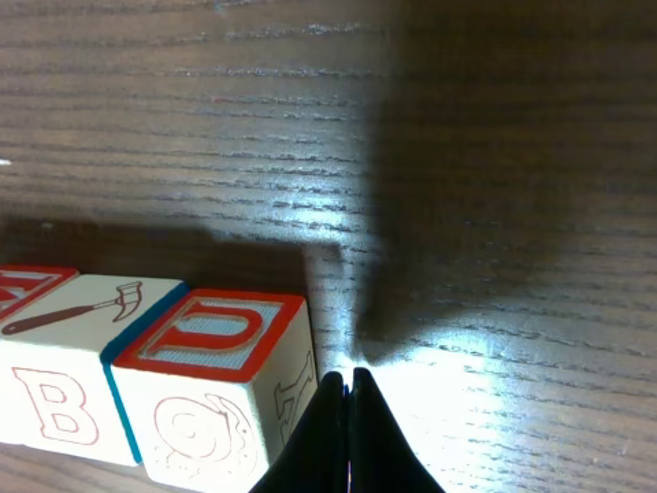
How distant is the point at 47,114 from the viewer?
9.8cm

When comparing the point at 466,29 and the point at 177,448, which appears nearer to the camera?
the point at 466,29

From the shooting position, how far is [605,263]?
78 mm

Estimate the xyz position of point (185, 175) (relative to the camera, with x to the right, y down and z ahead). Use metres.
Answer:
(-0.030, -0.015, 0.095)

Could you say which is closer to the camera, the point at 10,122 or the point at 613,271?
the point at 613,271

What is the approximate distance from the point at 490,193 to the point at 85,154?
0.087 meters

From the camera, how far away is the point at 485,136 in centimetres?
7.5

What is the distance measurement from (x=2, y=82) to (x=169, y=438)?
85 millimetres

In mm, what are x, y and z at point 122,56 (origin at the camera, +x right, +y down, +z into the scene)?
(-41, -37, 88)

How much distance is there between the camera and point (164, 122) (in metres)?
0.091

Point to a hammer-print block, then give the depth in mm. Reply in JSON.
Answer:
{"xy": [85, 308], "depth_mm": 98}

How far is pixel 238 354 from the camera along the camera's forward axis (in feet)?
0.278

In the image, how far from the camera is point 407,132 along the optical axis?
79 millimetres

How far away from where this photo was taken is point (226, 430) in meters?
0.084

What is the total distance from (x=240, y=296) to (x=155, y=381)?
0.026 m

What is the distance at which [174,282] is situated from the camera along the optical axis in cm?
10.6

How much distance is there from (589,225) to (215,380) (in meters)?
0.071
